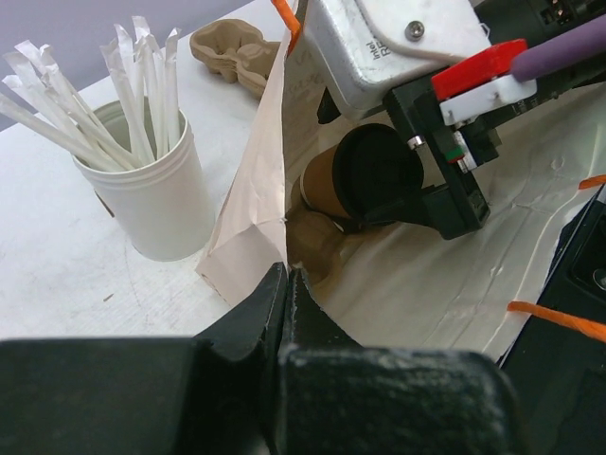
From this vantage point, how far off is the point at (16, 180), in inches?
Answer:
Looks like 19.7 inches.
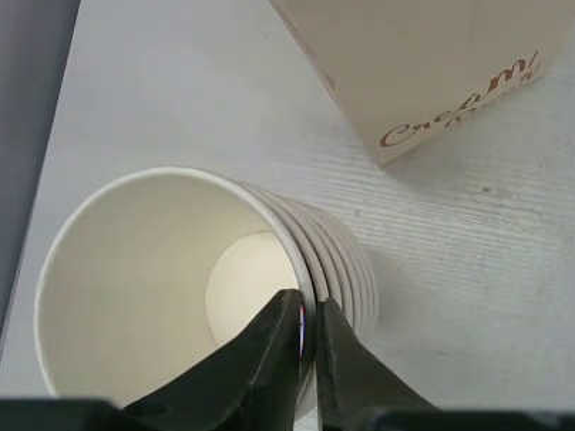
From this vantage point, how far off is the point at (557, 344), in inches?
Answer:
Looks like 11.4 inches.
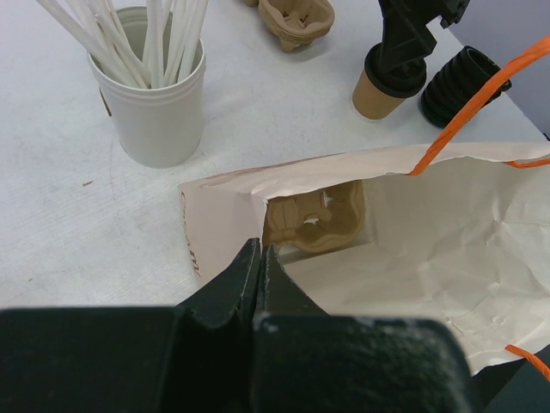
From this vantage point, how far off is the point at (308, 24), in inches?
Answer:
Looks like 21.6 inches.
